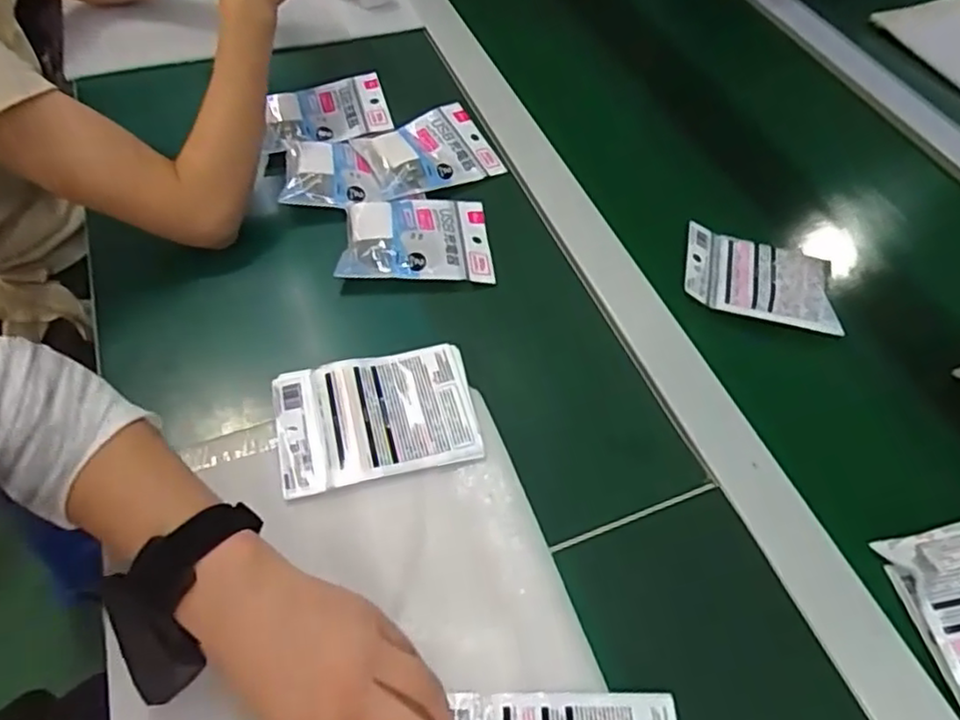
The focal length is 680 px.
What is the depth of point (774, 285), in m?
0.592
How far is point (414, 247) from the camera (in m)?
0.595
